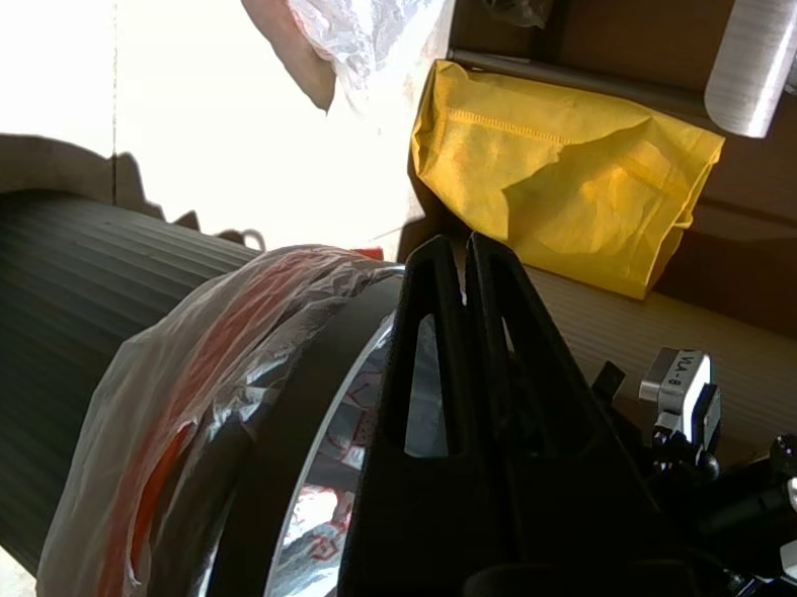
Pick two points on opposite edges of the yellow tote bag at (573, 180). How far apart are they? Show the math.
Real span ≈ 33.9 cm
Opposite edges: (414, 130), (691, 218)
Apparent span = √((691 − 414)² + (218 − 130)²) = 291 px
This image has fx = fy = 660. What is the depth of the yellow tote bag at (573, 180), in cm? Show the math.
Depth = focal length × real span ÷ apparent span = 660 × 33.9 ÷ 291 = 76.9 cm
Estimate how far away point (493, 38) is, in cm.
84.9
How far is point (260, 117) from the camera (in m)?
0.58
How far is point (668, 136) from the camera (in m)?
0.69
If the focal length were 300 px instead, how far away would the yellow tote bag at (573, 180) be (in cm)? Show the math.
Depth = focal length × real span ÷ apparent span = 300 × 33.9 ÷ 291 = 34.9 cm
